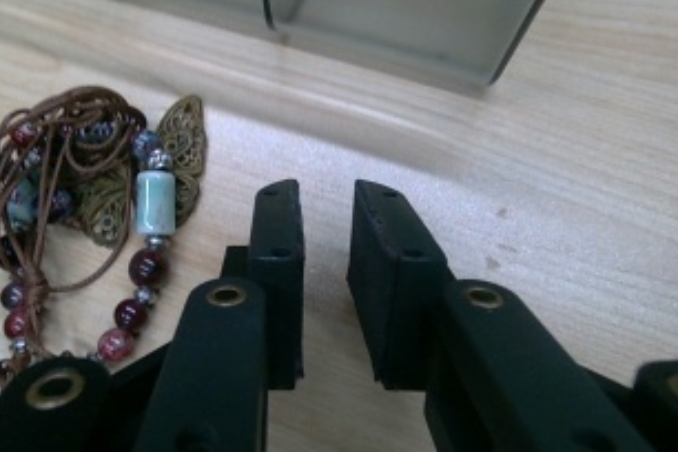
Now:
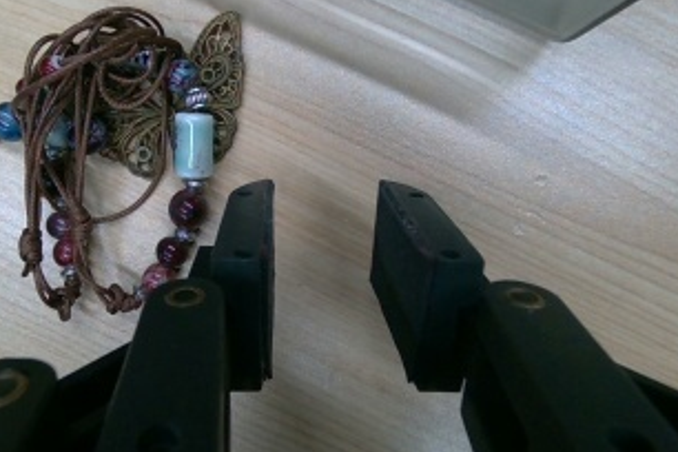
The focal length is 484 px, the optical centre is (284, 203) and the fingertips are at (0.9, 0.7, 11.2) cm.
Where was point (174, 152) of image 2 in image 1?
[136, 211]
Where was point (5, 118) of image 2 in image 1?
out of view
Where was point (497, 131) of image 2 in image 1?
[454, 175]
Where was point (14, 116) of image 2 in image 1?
out of view
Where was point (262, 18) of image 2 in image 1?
[222, 100]
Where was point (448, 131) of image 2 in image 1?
[407, 179]
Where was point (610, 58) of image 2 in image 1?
[539, 104]
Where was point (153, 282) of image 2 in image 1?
[109, 348]
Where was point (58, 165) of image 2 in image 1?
[20, 234]
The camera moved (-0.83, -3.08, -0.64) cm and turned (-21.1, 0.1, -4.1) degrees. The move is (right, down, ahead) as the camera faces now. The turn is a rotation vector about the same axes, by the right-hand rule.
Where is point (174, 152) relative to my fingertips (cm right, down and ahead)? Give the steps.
Match in image 1: (136, 211)
Lens distortion: small
Corrected for the turn = (136, 211) rotated by (21.1, -0.1, 4.1) degrees = (131, 14)
Disparity in y = 14 - 152 = -138 px
Pixels from centre = 14 - 203 = -189 px
Depth = (focal length × move down - pixels from centre × move ahead) / disparity = (484 × (-3.08) - (-189) × (-0.64)) / (-138) = (-1490.72 - 120.96) / (-138) = -1611.68 / (-138) = 11.7 cm
Right of the camera = (x - centre x) × depth / focal length = (174 - 284) × 11.7 / 484 = -2.7 cm
Down from the camera = (y - centre y) × depth / focal length = (152 - 203) × 11.7 / 484 = -1.2 cm
From the fingertips = (right, down, depth) - fingertips = (-2.7, -1.2, 11.7) - (0.9, 0.7, 11.2) = (-3.6, -1.9, 0.5) cm
If I closed now, would that point be between the fingertips? maybe
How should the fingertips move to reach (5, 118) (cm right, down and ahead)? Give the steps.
Match in image 1: out of view, so can't triangulate
Depth by eye ≈ 11.9 cm
Right of the camera = (x - centre x) × depth / focal length = (5 - 284) × 11.9 / 484 = -6.9 cm
Down from the camera = (y - centre y) × depth / focal length = (118 - 203) × 11.9 / 484 = -2.1 cm
From the fingertips = (right, down, depth) - fingertips = (-6.9, -2.1, 11.9) - (0.9, 0.7, 11.2) = (-7.8, -2.8, 0.7) cm
If I closed now, would that point be between the fingertips? no
